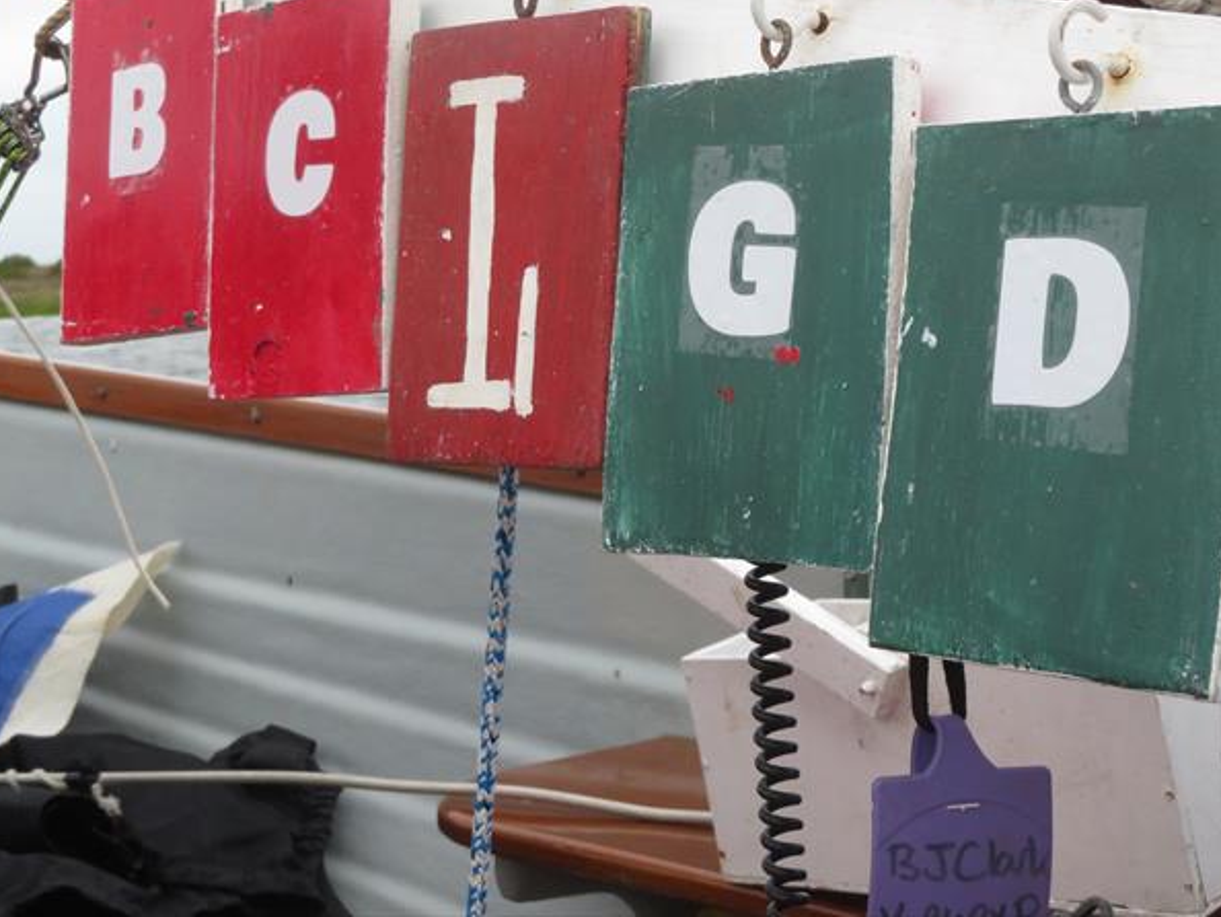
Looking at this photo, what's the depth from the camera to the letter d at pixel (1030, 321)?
around 1.4 m
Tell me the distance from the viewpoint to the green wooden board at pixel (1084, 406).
around 1.4 m
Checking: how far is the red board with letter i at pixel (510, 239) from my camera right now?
around 1.7 m
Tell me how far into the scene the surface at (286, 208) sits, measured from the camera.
around 1.8 m
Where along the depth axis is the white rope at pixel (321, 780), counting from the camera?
around 3.4 m
